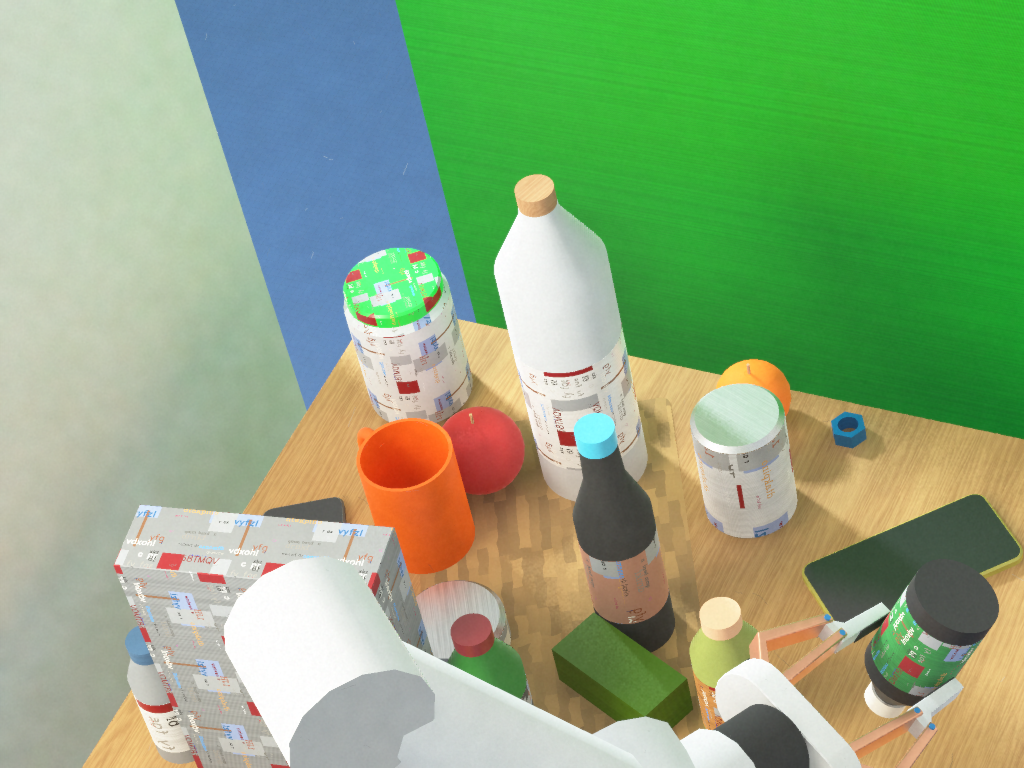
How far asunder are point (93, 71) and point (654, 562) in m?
0.60

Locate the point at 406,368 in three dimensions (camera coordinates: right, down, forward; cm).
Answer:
(-8.7, -1.3, 240.4)

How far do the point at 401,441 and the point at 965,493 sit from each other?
0.45 m

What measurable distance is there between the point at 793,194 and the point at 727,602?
50.6cm

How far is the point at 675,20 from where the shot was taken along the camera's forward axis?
2.39m

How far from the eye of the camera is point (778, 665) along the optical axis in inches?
87.73

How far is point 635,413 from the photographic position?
2.34m

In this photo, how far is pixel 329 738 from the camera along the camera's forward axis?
1729 mm

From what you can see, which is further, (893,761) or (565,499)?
(565,499)

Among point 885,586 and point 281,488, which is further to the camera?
point 281,488

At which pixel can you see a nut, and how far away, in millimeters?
(845, 423), 2377 millimeters

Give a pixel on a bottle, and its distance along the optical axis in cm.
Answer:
(928, 635), 198.4 cm

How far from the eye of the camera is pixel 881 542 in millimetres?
2283

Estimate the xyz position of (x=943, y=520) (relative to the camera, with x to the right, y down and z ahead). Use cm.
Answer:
(33.9, 10.7, 228.8)

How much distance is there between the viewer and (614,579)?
2.19 metres

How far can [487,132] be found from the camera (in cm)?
259.6

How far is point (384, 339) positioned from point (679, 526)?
0.28 meters

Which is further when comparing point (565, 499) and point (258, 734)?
point (565, 499)

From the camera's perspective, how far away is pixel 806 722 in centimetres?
193.0
